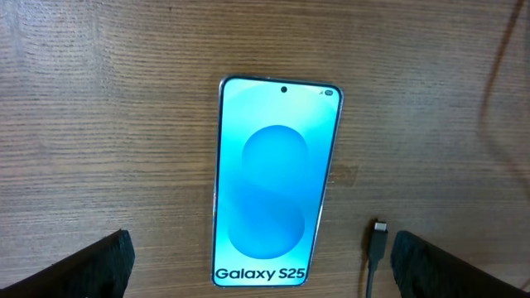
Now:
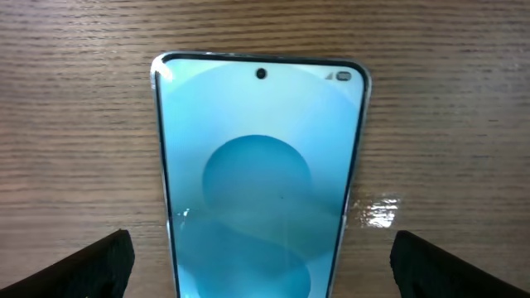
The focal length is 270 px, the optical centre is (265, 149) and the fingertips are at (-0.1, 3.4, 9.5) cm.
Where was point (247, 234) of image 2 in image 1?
[267, 191]
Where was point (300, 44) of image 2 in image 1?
[304, 73]
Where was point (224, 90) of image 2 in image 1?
[262, 98]
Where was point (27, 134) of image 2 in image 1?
[123, 122]
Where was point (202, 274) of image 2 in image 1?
[234, 219]
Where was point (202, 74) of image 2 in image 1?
[250, 88]
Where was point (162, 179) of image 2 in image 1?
[215, 153]
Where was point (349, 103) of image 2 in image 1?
[331, 108]
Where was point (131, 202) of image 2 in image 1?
[186, 171]
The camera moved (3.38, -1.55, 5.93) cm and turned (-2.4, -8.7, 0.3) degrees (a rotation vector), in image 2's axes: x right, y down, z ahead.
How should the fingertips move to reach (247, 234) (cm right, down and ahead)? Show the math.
Same point in image 1: (267, 191)
Lens distortion: small
Without the rotation = (267, 191) rotated by (2.4, 8.7, -0.3) degrees = (308, 180)
Shift in x = 308 - 247 = 61 px
Pixels from centre = 308 - 265 = 43 px
Depth = (focal length · move right - pixels from centre · move ahead) / shift = (270 · 3.38 - 43 · 5.93) / 61 = (912.6 - 254.99) / 61 = 657.61 / 61 = 10.8 cm
Right of the camera = (x - centre x) · depth / focal length = (247 - 265) · 10.8 / 270 = -0.7 cm
Down from the camera = (y - centre y) · depth / focal length = (234 - 149) · 10.8 / 270 = 3.4 cm
Offset = (right, down, depth) - fingertips = (-0.7, 3.4, 10.8) - (-0.1, 3.4, 9.5) = (-0.6, 0.0, 1.3) cm
Between the fingers? maybe
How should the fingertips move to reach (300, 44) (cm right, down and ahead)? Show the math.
Same point in image 1: (304, 73)
Lens distortion: small
Without the rotation = (304, 73) rotated by (2.4, 8.7, -0.3) degrees = (347, 57)
Shift in x = 347 - 300 = 47 px
Pixels from centre = 347 - 265 = 82 px
Depth = (focal length · move right - pixels from centre · move ahead) / shift = (270 · 3.38 - 82 · 5.93) / 47 = (912.6 - 486.26) / 47 = 426.34 / 47 = 9.1 cm
Right of the camera = (x - centre x) · depth / focal length = (300 - 265) · 9.1 / 270 = 1.2 cm
Down from the camera = (y - centre y) · depth / focal length = (44 - 149) · 9.1 / 270 = -3.5 cm
Offset = (right, down, depth) - fingertips = (1.2, -3.5, 9.1) - (-0.1, 3.4, 9.5) = (1.3, -6.9, -0.4) cm
Between the fingers? no
